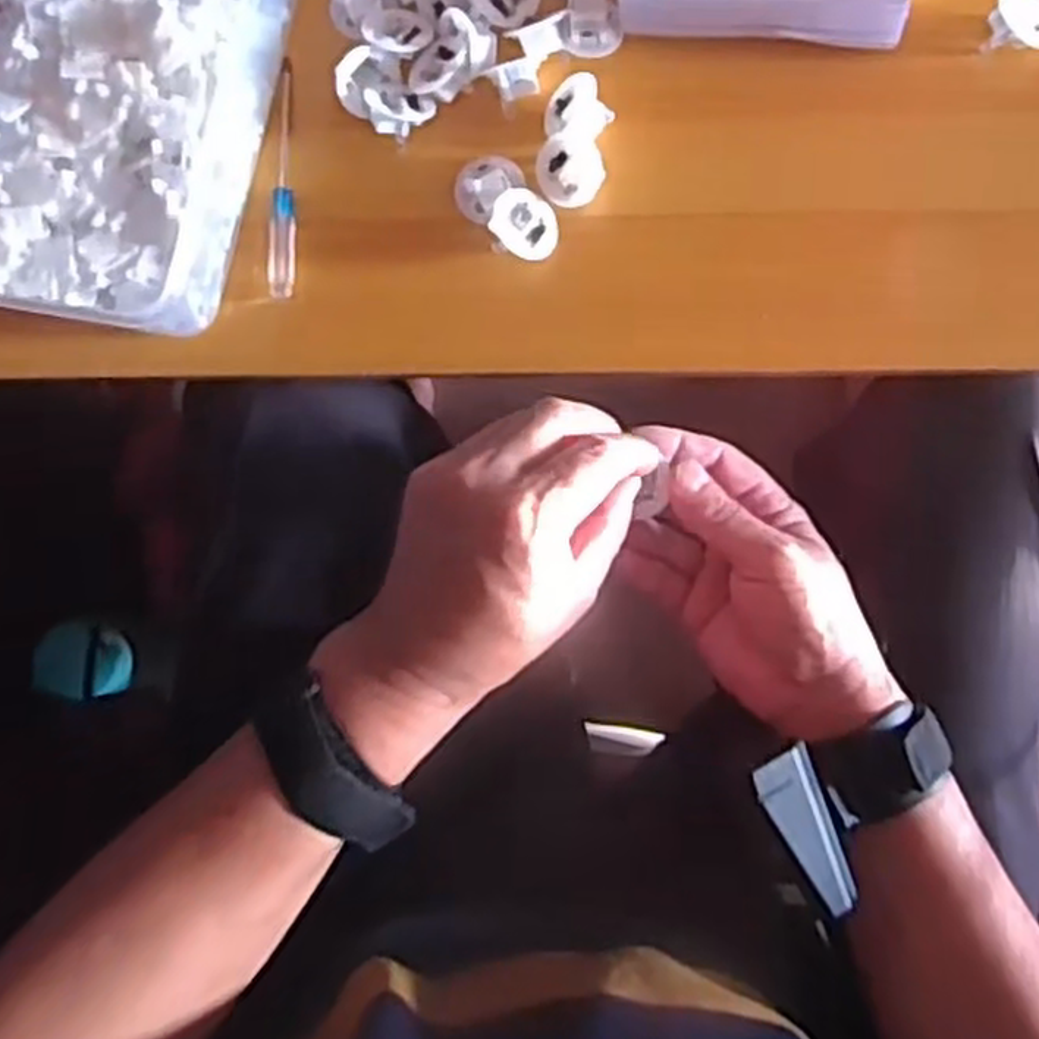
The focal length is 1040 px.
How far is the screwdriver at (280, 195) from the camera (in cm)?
49.7
